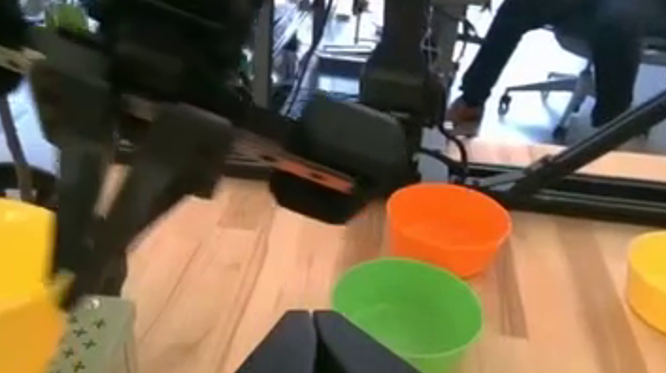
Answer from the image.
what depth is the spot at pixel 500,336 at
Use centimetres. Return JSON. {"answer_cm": 54.9}
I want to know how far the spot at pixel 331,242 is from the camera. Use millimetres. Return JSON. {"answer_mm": 659}
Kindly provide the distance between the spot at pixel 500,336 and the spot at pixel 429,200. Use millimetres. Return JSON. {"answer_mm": 174}
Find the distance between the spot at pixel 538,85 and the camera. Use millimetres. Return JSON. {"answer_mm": 3207}
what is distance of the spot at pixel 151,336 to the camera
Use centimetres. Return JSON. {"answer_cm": 50.8}
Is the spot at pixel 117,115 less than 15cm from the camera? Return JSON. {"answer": false}
